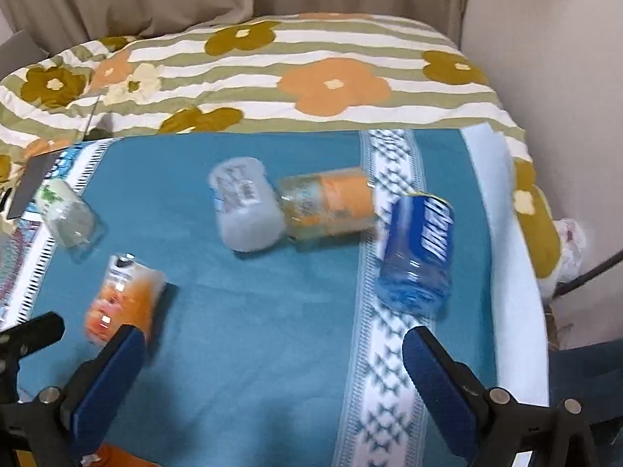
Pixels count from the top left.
the white bottle at pixel (249,213) width (real): 2.1 inches.
sensor-to-white bottle at pixel (249,213) distance: 10.1 inches.
physical length of the white bottle at pixel (249,213): 3.6 inches.
the blue bottle at pixel (414,283) distance from viewpoint: 8.3 inches.
